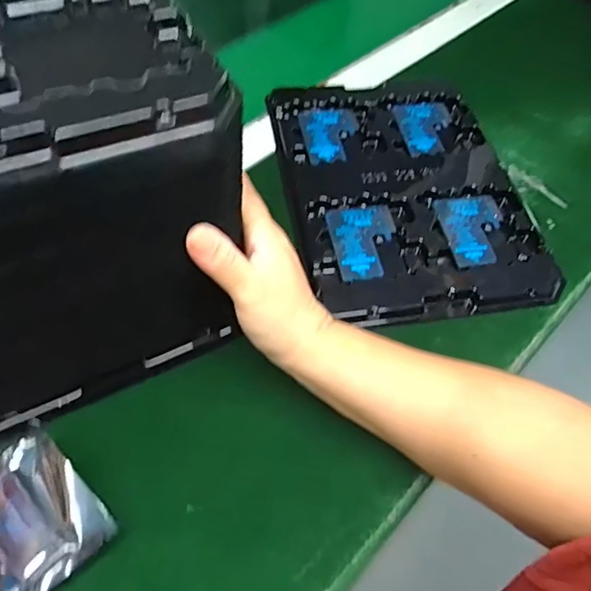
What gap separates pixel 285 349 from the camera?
29.9 cm

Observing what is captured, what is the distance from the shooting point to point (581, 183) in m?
0.494

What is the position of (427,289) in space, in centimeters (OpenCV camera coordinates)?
(10.8, -0.5, 40.6)

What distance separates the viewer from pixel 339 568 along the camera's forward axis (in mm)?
294

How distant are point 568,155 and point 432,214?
7.61 inches

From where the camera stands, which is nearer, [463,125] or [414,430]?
[414,430]

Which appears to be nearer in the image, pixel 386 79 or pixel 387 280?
pixel 387 280

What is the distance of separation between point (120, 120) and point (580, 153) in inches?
19.74

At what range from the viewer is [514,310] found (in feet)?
1.309

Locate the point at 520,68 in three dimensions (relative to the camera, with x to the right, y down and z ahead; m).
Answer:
(0.281, -0.285, 0.619)

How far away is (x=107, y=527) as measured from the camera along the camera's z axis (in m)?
0.274

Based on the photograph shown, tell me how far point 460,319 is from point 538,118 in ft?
0.991

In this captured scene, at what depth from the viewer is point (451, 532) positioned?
90.9cm

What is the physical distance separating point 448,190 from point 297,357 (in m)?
0.253

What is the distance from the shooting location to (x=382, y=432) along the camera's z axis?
29.7cm

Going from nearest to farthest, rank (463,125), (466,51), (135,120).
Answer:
(135,120) → (463,125) → (466,51)

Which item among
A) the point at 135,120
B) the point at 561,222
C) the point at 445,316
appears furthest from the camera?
the point at 561,222

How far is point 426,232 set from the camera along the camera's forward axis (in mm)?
437

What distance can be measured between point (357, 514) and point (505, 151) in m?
0.389

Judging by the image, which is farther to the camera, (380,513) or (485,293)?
(485,293)

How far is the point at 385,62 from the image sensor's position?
0.590 metres

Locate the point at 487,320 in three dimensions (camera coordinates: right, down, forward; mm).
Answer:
(154, 20, 395)

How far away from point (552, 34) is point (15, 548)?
81.0cm
